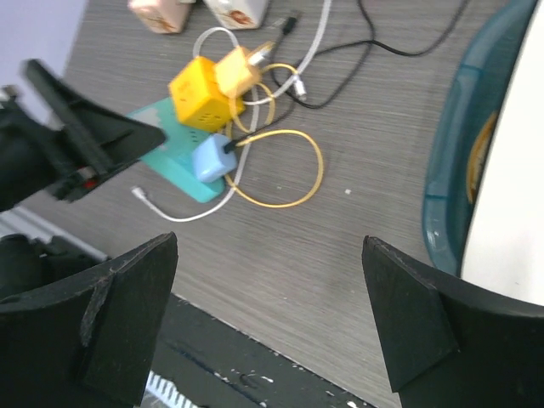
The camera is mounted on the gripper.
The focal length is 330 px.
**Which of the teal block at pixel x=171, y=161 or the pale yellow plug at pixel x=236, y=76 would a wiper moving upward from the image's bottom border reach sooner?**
the teal block

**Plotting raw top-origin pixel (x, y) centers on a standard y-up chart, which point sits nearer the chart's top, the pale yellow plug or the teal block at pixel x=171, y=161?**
the teal block

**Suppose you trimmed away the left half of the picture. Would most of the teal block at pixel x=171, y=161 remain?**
no

